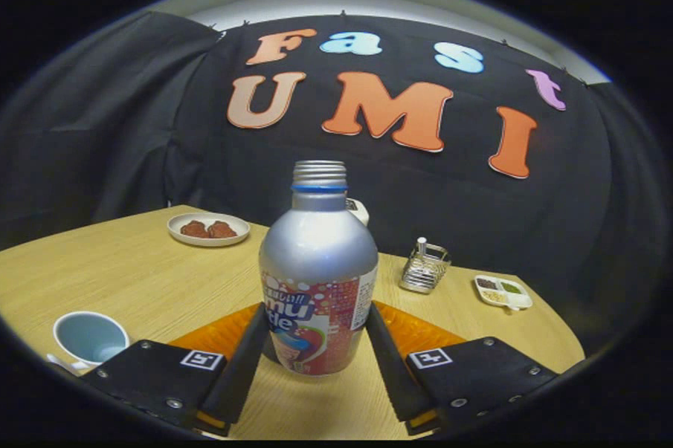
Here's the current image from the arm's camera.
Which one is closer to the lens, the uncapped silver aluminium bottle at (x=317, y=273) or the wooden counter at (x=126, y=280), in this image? uncapped silver aluminium bottle
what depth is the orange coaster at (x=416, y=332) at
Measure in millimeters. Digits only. 100
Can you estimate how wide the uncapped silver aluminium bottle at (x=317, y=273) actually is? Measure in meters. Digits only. 0.060
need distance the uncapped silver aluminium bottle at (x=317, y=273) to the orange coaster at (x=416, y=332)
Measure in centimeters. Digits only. 6.4
